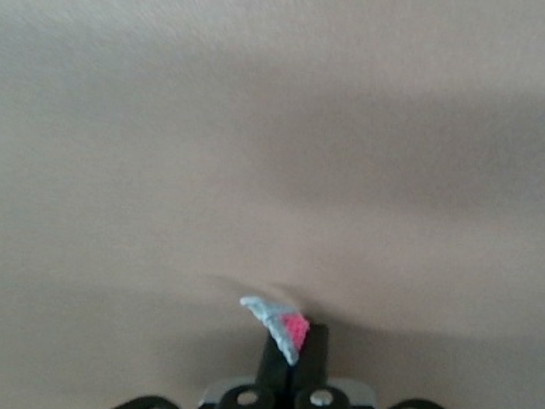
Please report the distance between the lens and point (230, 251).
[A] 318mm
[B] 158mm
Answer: [B] 158mm
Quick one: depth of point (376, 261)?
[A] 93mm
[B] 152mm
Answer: [B] 152mm
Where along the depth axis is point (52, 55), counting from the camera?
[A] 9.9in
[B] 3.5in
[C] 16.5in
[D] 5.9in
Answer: [D] 5.9in
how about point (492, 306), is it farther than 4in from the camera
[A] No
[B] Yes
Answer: [B] Yes
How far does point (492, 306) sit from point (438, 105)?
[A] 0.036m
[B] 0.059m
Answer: [B] 0.059m
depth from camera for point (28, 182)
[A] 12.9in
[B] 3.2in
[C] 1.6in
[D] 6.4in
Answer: [D] 6.4in
